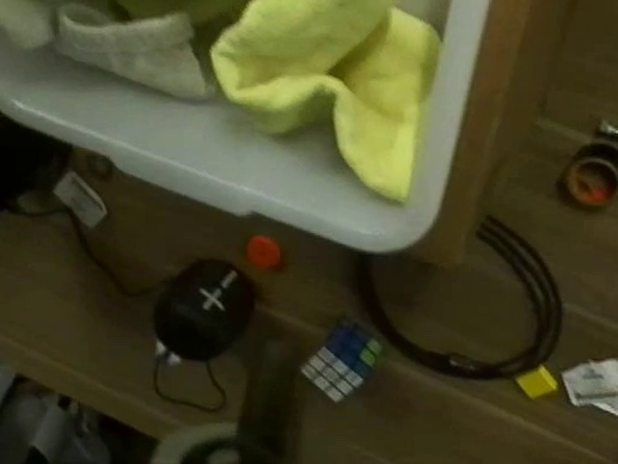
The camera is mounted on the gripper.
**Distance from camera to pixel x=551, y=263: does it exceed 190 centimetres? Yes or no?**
no

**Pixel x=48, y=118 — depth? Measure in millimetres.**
474 millimetres from the camera.

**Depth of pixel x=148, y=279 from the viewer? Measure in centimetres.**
106.1 centimetres.

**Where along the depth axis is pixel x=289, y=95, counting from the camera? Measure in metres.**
Roughly 0.414 metres from the viewpoint.

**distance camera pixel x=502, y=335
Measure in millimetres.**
I'd say 876 millimetres.

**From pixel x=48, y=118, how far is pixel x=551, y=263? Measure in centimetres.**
Close to 49.8 centimetres.

